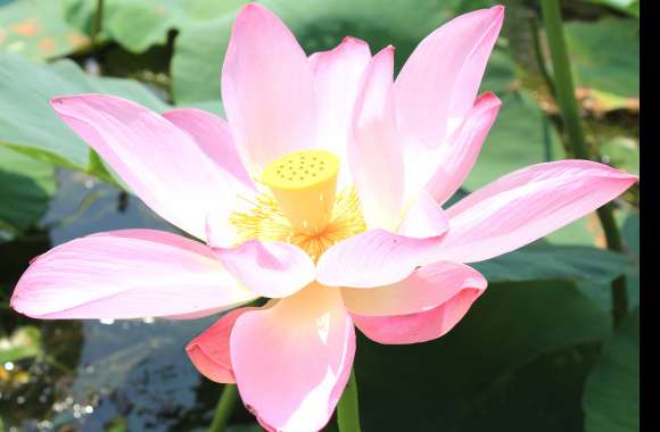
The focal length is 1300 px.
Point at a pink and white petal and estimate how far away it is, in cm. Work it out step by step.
Position in the image: (126, 277)
Edges: (17, 284), (256, 296)
Size in the image = sqrt((256 - 17)^2 + (296 - 284)^2) = 239 px
Physical size ≈ 8.8 cm
Depth = focal length * physical size / size in the image = 1300 * 8.8 / 239 = 47.9 cm
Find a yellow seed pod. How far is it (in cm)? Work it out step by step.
Position in the image: (304, 187)
Edges: (298, 150), (313, 233)
Size in the image = sqrt((313 - 298)^2 + (233 - 150)^2) = 84 px
Physical size ≈ 3.5 cm
Depth = focal length * physical size / size in the image = 1300 * 3.5 / 84 = 54.2 cm
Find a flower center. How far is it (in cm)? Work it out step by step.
Position in the image: (303, 205)
Edges: (230, 217), (357, 198)
Size in the image = sqrt((357 - 230)^2 + (217 - 198)^2) = 128 px
Physical size ≈ 5.4 cm
Depth = focal length * physical size / size in the image = 1300 * 5.4 / 128 = 54.8 cm
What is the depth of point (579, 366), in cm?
74.8
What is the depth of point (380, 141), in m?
0.511
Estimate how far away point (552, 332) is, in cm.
75.8
